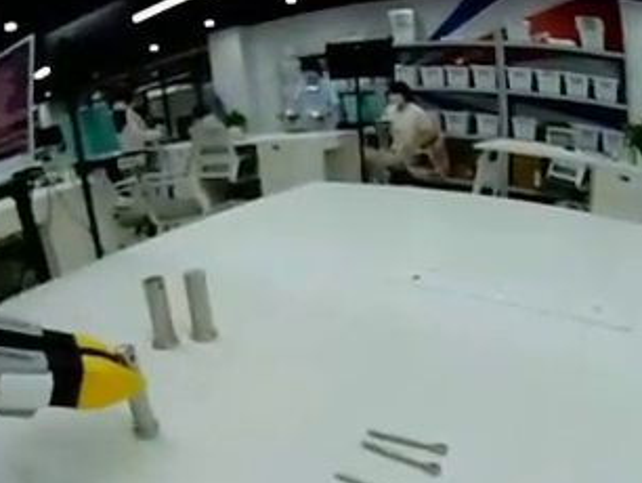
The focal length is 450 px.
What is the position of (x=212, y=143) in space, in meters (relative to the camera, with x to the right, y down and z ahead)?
(-0.925, -0.894, 3.836)

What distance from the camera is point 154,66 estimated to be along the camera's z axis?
19.540 feet

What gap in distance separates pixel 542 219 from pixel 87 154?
177.9 cm

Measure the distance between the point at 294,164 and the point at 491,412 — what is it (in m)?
3.567

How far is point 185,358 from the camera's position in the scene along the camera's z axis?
35.4cm

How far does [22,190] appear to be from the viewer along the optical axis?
0.765 meters

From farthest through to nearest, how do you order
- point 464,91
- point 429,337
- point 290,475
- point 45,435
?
point 464,91 → point 429,337 → point 45,435 → point 290,475

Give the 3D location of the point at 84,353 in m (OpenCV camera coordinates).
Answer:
(-0.143, 0.066, 0.237)

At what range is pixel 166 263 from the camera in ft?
2.016

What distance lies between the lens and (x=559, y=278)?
1.679 feet

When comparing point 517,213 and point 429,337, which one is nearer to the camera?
point 429,337

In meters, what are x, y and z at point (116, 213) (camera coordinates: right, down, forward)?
(-1.219, -0.207, 2.490)

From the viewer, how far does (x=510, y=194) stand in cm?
476.4

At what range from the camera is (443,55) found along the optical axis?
5.097 metres

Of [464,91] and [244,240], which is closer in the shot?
[244,240]

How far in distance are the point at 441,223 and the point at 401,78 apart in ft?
16.779

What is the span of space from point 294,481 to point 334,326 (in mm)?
193

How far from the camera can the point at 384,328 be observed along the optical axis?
39.7 cm

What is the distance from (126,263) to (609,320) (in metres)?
0.648

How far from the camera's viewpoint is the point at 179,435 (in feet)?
0.843

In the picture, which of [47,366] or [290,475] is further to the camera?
[290,475]

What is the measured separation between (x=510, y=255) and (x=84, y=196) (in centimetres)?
181.5

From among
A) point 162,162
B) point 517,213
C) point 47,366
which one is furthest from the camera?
point 162,162
